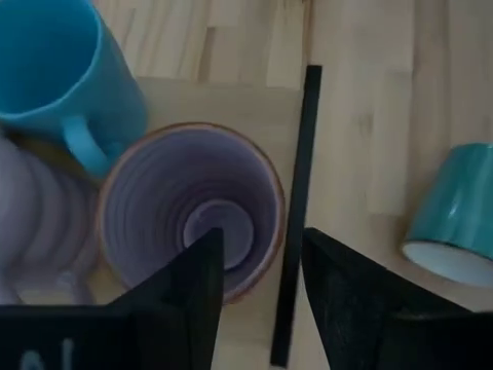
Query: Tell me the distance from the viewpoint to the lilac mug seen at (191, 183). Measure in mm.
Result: 192
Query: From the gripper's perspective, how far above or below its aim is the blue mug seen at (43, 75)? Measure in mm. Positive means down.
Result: -51
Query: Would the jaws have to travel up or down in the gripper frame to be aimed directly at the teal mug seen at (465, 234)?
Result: down
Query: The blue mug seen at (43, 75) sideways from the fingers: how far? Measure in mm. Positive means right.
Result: -148
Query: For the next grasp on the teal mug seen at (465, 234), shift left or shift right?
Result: right
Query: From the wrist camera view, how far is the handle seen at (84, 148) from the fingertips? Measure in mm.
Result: 123
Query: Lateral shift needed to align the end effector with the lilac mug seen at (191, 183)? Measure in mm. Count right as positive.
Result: -38
